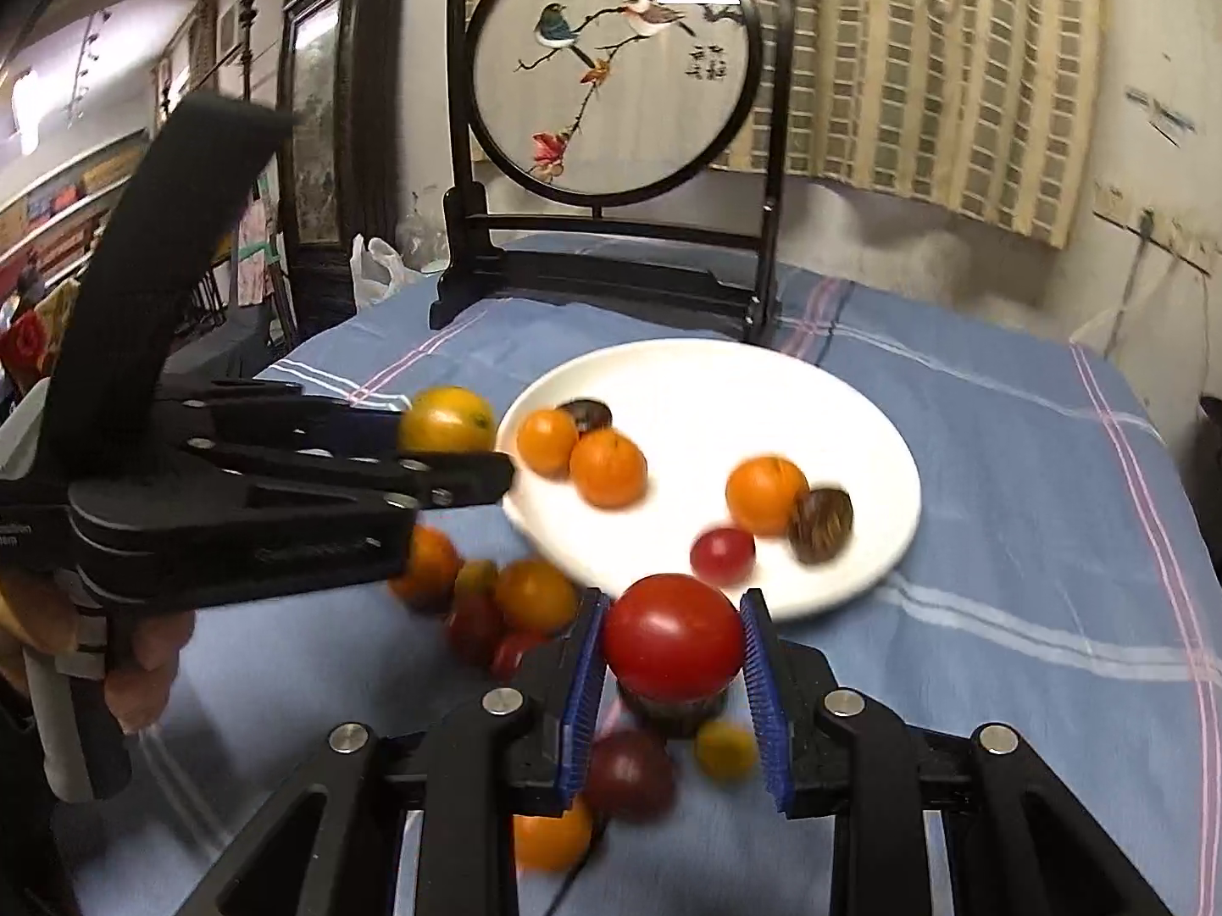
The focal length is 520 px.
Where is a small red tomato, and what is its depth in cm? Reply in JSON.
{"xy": [725, 551], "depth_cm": 24.3}
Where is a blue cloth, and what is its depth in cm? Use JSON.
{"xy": [1055, 600], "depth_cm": 24.7}
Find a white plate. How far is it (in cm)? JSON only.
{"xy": [702, 405], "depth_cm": 38.1}
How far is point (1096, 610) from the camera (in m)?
0.235
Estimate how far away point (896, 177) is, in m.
0.805
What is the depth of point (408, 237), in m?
1.381
